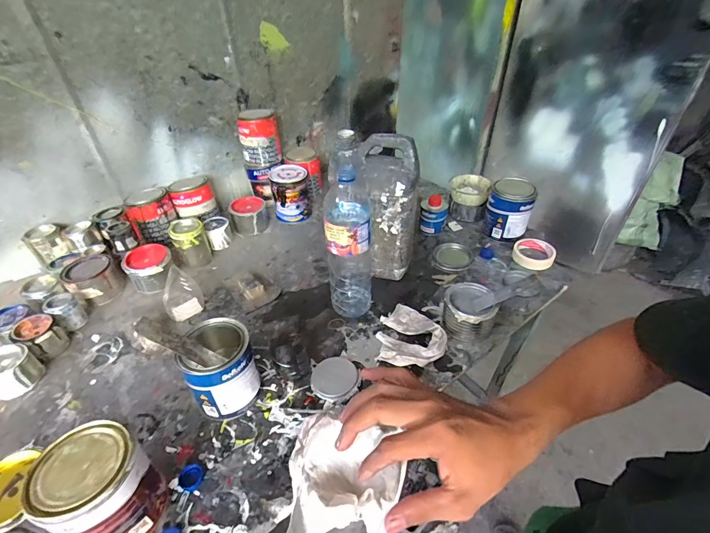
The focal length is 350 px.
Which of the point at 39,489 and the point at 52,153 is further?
the point at 52,153

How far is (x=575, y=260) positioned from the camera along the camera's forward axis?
1865 millimetres

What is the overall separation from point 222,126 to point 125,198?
0.329 meters

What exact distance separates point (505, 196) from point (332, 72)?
704mm

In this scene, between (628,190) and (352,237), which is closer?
(352,237)

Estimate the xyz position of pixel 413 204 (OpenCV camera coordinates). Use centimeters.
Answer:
(11.7, -12.5, 71.2)

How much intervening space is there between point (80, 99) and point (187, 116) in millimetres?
231

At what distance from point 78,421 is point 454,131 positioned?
95.91 inches

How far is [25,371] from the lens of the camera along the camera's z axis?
0.616 metres

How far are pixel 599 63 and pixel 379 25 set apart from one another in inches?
37.69

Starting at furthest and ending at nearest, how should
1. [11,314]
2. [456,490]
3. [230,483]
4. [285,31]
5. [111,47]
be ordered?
[285,31]
[111,47]
[11,314]
[230,483]
[456,490]

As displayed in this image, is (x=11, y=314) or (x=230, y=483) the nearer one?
(x=230, y=483)

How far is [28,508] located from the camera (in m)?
0.363

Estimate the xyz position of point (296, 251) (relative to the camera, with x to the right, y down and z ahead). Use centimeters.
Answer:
(-15.5, -4.1, 94.0)

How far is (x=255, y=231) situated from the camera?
986 millimetres

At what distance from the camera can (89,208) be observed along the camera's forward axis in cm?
90.6

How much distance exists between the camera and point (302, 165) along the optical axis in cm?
103.4

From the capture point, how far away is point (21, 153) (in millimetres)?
752

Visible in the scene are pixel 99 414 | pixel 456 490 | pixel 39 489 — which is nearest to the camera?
pixel 456 490

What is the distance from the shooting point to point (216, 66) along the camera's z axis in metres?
0.926

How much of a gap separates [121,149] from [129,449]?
76.0cm

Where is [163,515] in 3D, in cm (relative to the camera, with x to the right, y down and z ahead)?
(-25.8, 33.5, 47.4)

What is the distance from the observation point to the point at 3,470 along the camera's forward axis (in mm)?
449
